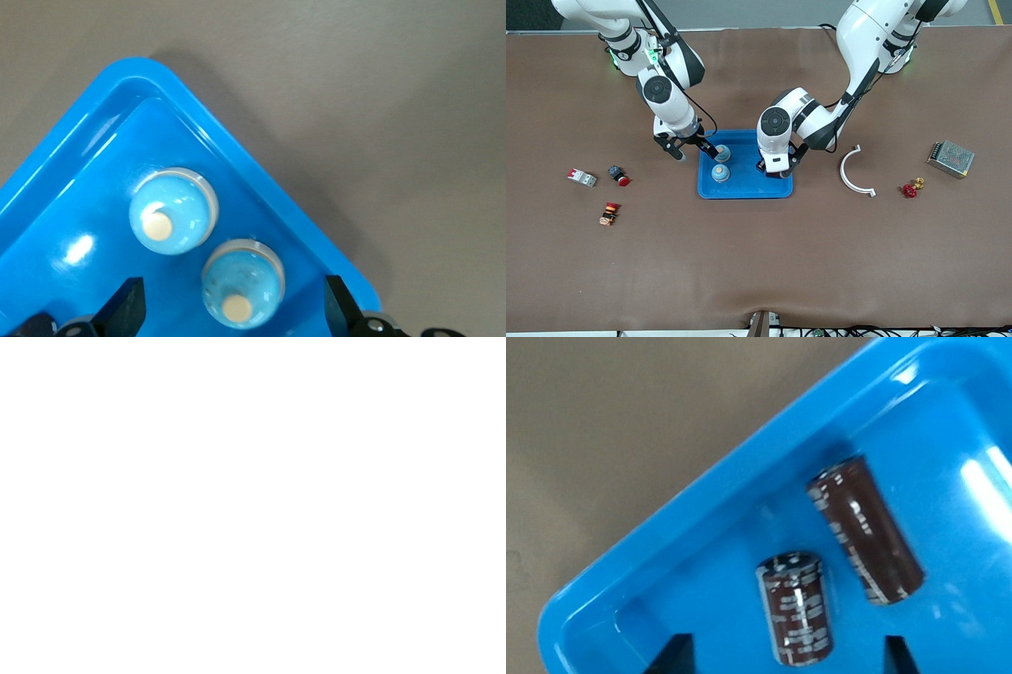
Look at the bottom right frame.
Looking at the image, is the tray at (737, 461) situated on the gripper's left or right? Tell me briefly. For alignment with the tray at (737, 461), the direction of travel is left.
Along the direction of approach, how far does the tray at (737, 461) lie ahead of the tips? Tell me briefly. Looking down the gripper's axis, the fingertips are behind the tray at (737, 461) by 0.006 m.
